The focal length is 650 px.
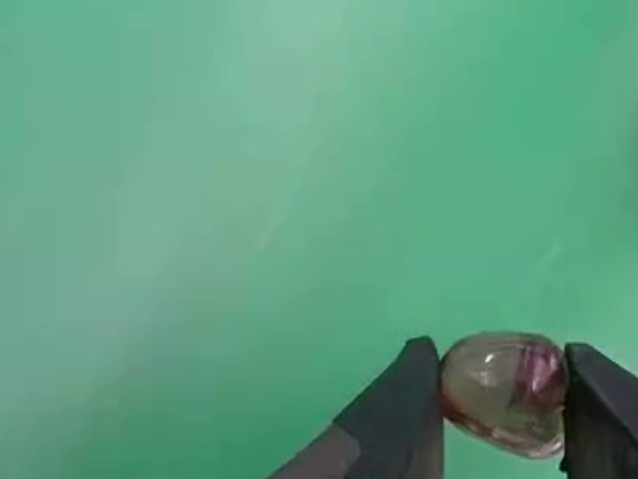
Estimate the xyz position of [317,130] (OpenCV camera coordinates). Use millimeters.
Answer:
(0, -28, 171)

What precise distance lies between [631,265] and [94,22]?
16.0 cm

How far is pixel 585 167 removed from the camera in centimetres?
19.0

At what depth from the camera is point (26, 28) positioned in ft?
0.521

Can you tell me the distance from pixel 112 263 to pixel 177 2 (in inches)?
2.65

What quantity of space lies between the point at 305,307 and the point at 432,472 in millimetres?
85

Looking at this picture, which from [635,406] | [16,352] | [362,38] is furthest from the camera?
[362,38]

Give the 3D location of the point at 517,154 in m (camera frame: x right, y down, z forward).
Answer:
(0.059, -0.026, 0.185)

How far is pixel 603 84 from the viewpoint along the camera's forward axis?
0.654ft

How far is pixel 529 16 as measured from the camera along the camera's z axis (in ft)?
0.649

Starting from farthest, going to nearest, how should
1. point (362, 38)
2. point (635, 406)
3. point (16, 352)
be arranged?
point (362, 38), point (16, 352), point (635, 406)

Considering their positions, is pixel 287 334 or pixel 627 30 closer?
pixel 287 334

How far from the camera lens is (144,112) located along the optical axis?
16.2cm

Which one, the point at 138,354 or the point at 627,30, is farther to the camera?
the point at 627,30

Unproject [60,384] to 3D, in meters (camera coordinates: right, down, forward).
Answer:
(-0.053, 0.031, 0.146)

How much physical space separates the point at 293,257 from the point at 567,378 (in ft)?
0.274

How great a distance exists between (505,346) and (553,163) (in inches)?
4.23

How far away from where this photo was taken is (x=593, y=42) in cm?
20.2

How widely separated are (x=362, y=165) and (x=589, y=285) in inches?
2.97

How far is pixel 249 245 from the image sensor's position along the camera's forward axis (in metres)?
0.161

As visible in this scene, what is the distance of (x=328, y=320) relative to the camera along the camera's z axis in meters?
0.160

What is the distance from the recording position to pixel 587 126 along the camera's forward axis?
19.4 centimetres

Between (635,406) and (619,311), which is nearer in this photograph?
(635,406)
